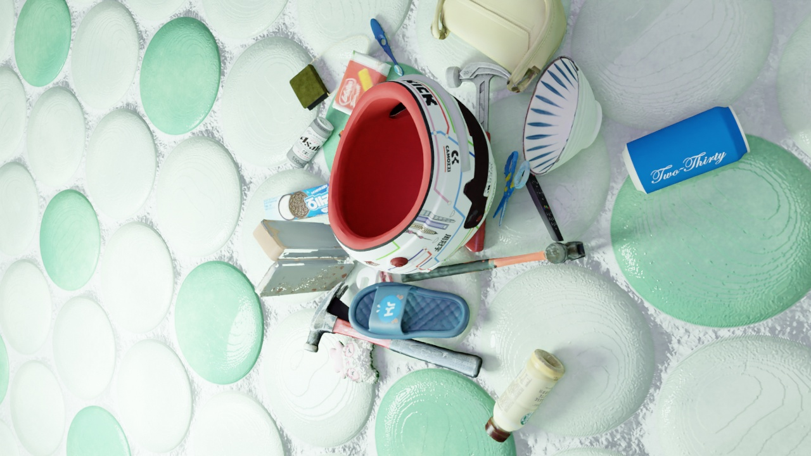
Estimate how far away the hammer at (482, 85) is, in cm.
97.6
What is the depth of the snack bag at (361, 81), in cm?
108.3
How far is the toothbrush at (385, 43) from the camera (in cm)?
107.2
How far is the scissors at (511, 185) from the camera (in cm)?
93.3
